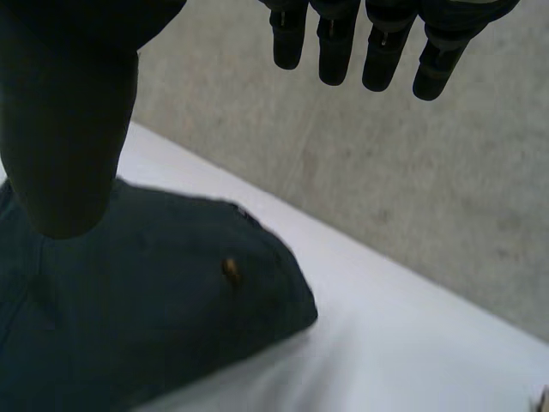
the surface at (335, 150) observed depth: 26.4 inches
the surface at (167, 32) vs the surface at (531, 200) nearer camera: The surface at (531, 200)
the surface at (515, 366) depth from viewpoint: 17.7 inches
